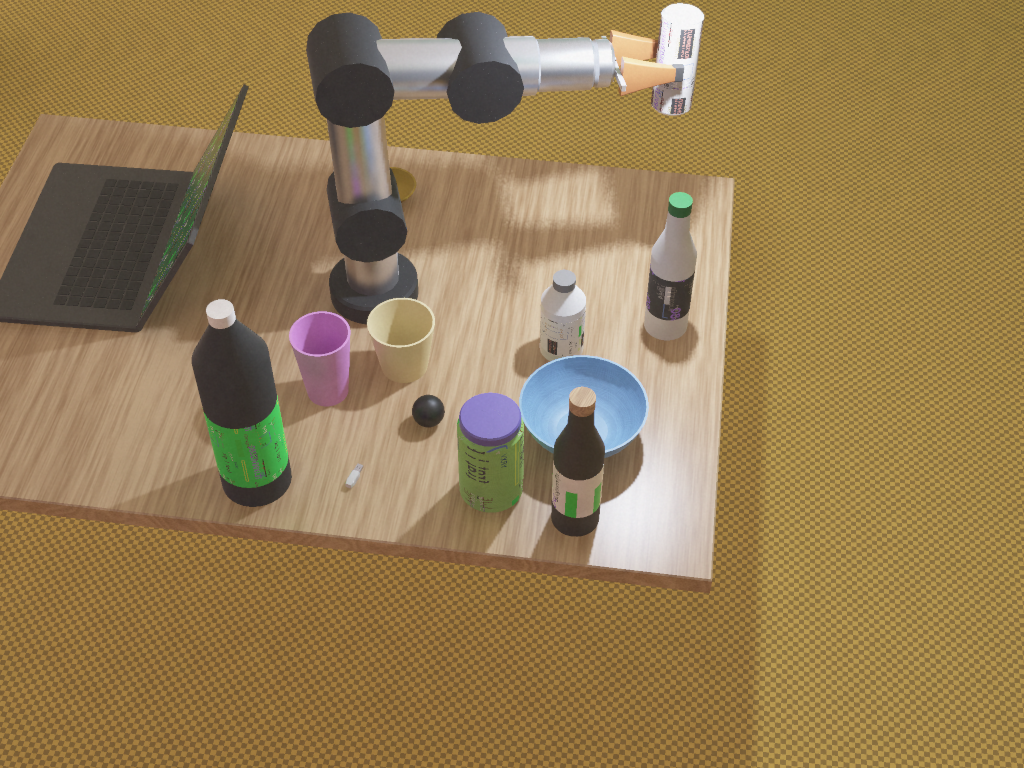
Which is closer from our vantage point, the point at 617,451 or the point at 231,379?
the point at 231,379

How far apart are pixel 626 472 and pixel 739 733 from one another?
2.499ft

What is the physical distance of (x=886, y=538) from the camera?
2.639 meters

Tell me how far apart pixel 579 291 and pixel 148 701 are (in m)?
1.098

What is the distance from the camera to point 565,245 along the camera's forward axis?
2.099m

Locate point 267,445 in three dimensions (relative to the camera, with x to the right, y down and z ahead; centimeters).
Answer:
(-29.2, 7.4, 171.8)

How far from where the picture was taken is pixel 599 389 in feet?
6.211

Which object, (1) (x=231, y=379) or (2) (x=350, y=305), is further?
(2) (x=350, y=305)

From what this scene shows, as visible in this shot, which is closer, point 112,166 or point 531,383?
point 531,383

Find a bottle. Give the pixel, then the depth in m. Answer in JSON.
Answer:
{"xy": [241, 409], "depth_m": 1.650}

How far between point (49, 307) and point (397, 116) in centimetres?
156.9

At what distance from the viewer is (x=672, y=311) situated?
1.933m

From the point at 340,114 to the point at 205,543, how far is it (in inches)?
45.35

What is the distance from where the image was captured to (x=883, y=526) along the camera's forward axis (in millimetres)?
2657

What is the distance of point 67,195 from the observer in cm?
214.9

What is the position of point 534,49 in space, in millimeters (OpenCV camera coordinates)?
(28, -411, 1767)

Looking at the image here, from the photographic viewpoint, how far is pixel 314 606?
2541mm

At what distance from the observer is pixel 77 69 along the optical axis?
354.2 cm
